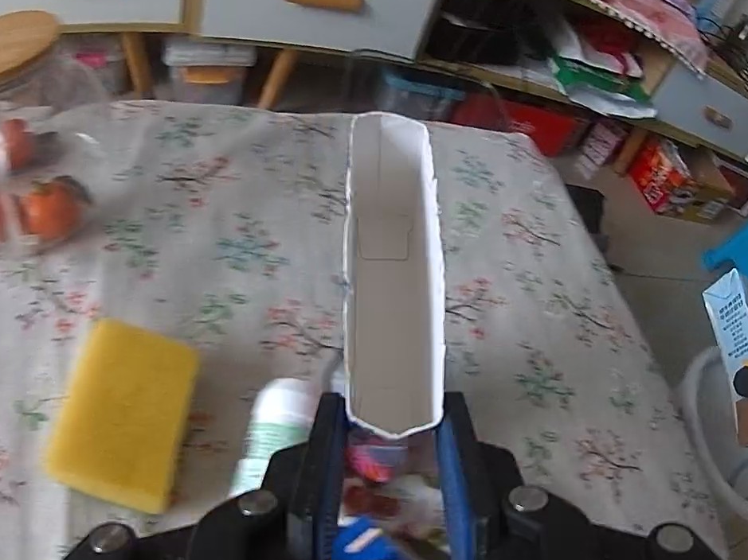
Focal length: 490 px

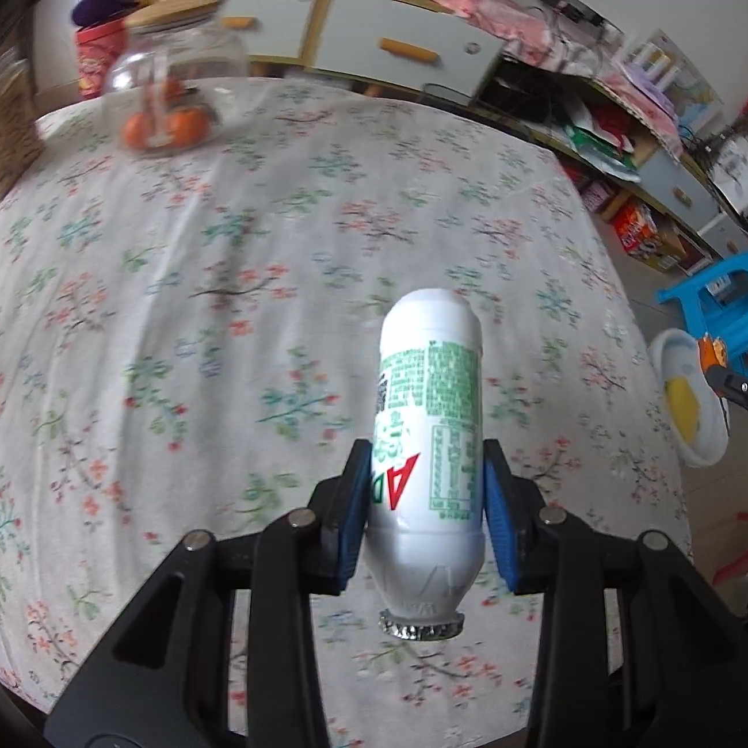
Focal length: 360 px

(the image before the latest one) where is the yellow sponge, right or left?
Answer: Left.
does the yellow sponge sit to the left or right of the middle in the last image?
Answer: Right.
